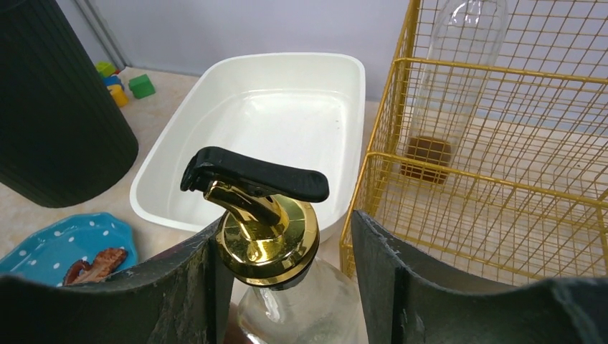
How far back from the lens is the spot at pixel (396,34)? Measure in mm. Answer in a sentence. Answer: The range from the camera to the spot at pixel (396,34) is 498 millimeters.
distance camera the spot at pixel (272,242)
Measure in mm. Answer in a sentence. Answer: The range from the camera to the spot at pixel (272,242) is 99 millimeters.
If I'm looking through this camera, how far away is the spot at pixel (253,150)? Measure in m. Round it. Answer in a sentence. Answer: The distance between the lens and the spot at pixel (253,150) is 0.51 meters.
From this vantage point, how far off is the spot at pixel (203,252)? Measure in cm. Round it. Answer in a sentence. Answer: Measured from the camera, the spot at pixel (203,252) is 9 centimeters away.
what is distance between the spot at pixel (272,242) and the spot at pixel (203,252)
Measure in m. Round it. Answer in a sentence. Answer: A straight line from the spot at pixel (272,242) to the spot at pixel (203,252) would be 0.02 meters long.
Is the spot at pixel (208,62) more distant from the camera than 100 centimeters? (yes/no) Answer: No
